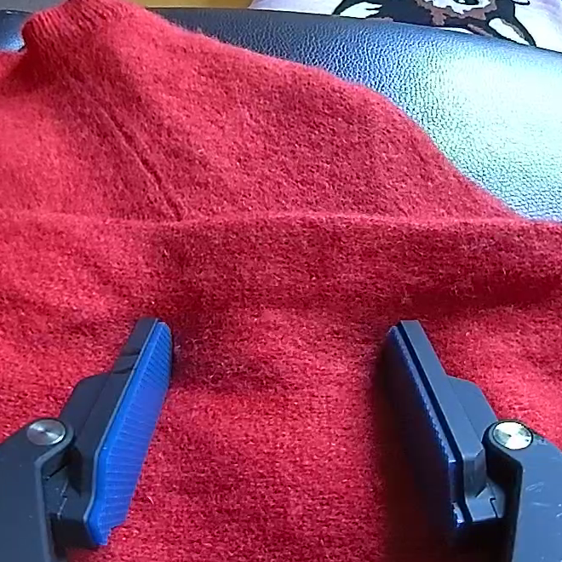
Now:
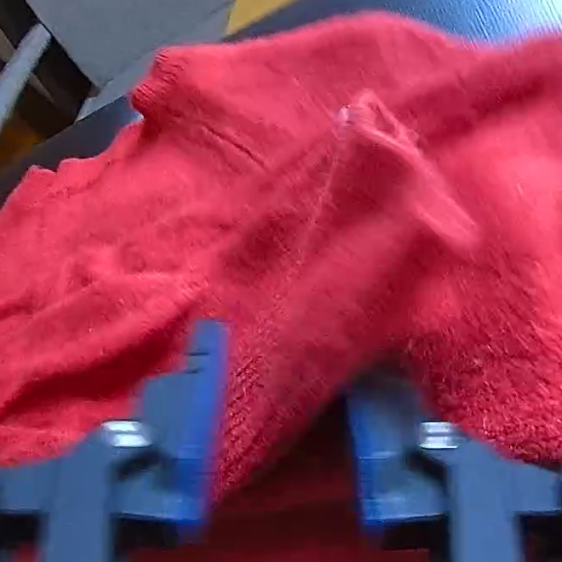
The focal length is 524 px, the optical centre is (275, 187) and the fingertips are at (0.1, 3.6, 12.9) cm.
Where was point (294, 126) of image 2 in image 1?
[229, 171]
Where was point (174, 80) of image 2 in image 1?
[90, 30]
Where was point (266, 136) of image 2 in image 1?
[187, 166]
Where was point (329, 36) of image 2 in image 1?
[304, 82]
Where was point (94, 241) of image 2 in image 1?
out of view
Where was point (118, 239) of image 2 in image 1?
out of view
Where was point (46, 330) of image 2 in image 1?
out of view
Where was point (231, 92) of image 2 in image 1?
[157, 84]
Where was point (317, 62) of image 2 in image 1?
[276, 103]
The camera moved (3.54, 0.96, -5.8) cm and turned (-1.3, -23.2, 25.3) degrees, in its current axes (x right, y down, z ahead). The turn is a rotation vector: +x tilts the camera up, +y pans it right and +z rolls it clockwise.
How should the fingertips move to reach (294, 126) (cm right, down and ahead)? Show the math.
Match in image 1: (229, 171)
Lens distortion: small
Corrected for the turn = (229, 171) rotated by (1.3, 23.2, -25.3) degrees = (434, 132)
Shift in x = 434 - 294 = 140 px
Pixels from centre = 434 - 275 = 159 px
Depth = (focal length · move right - pixels from centre · move ahead) / shift = (524 · 3.54 - 159 · (-5.8)) / 140 = (1854.96 - (-922.2)) / 140 = 2777.16 / 140 = 19.8 cm
Right of the camera = (x - centre x) · depth / focal length = (294 - 275) · 19.8 / 524 = 0.7 cm
Down from the camera = (y - centre y) · depth / focal length = (126 - 187) · 19.8 / 524 = -2.3 cm
From the fingertips = (right, down, depth) - fingertips = (0.7, -2.3, 19.8) - (0.1, 3.6, 12.9) = (0.6, -5.9, 6.9) cm
Between the fingers? no
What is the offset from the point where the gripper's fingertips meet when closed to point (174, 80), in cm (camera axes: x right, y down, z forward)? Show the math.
Match in image 1: (90, 30)
Lens distortion: too large to triangulate
Estimated depth ≈ 25.4 cm
Right of the camera ≈ -5.1 cm
Down from the camera ≈ -5.3 cm
From the fingertips = (right, down, depth) - fingertips = (-5.1, -5.3, 25.4) - (0.1, 3.6, 12.9) = (-5.2, -8.9, 12.5) cm
Between the fingers? no
